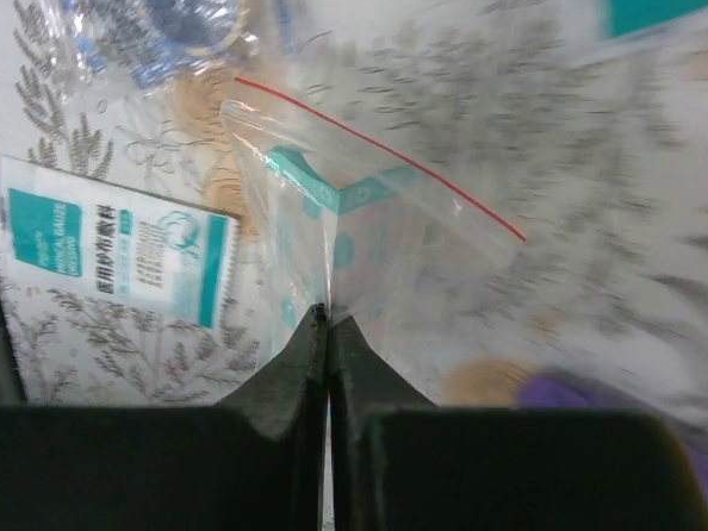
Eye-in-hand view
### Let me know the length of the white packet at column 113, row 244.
10.2 cm.

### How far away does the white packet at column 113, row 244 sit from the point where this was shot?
21.8 cm.

